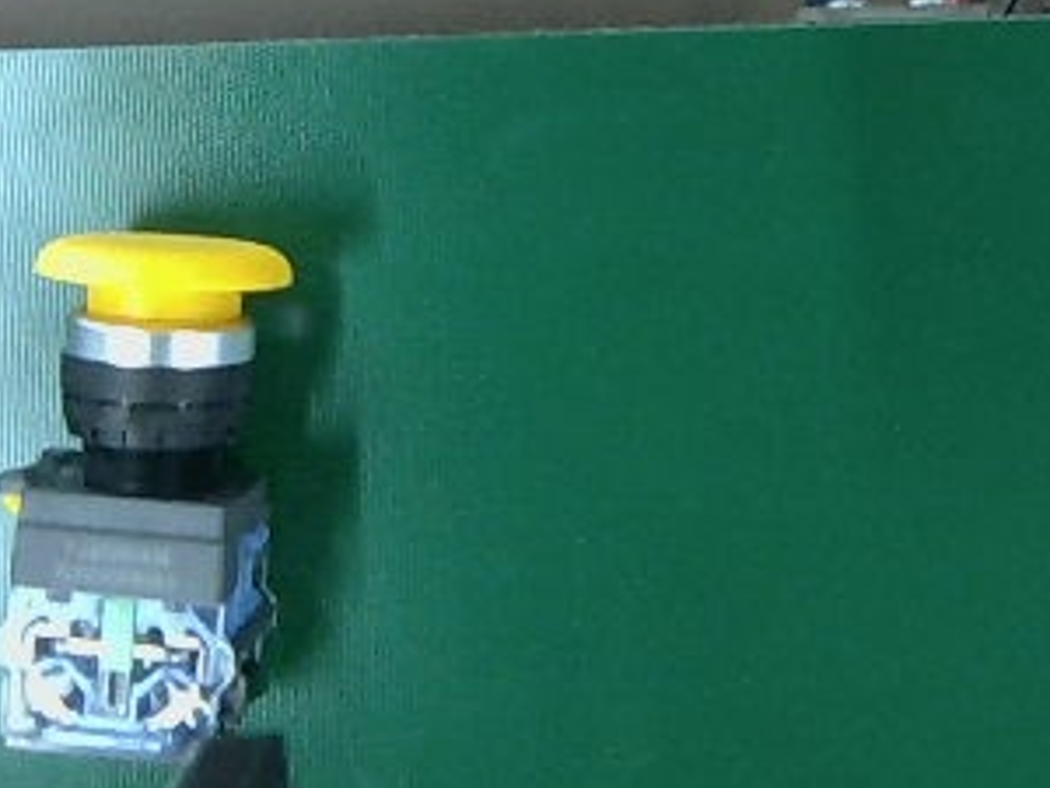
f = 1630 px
The camera depth at the yellow-capped button is 266 millimetres.
Measured along its longest side, the yellow-capped button is about 43 millimetres.
The real-world width of the yellow-capped button is close to 15 millimetres.
